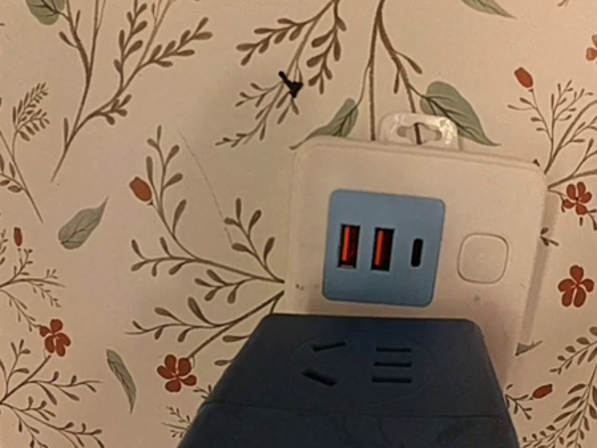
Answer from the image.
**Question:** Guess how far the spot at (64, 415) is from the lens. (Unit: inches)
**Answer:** roughly 7.7 in

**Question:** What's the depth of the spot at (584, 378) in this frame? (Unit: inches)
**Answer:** roughly 6.3 in

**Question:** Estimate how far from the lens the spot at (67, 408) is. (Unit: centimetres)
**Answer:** roughly 19.5 cm

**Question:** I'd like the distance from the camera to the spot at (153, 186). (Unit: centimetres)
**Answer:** roughly 16.8 cm

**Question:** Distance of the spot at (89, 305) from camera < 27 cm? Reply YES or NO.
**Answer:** YES

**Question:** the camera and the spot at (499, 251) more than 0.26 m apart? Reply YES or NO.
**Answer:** NO

